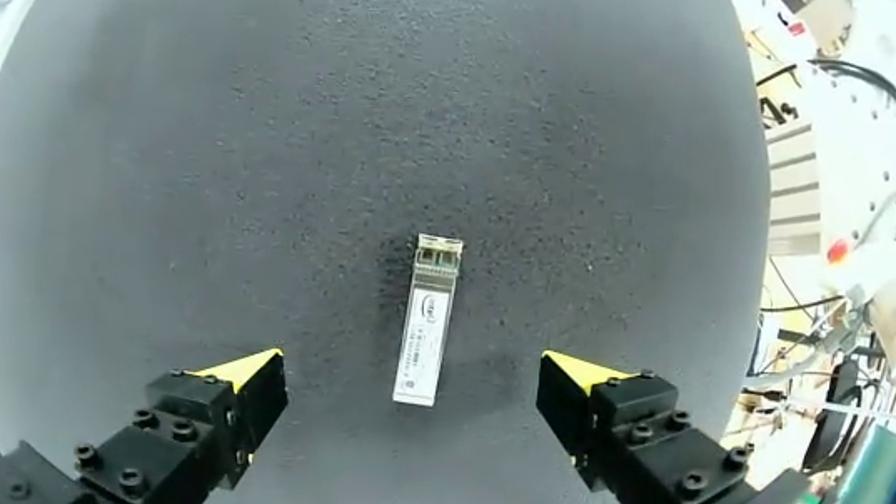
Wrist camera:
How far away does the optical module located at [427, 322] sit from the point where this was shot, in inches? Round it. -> 4 inches
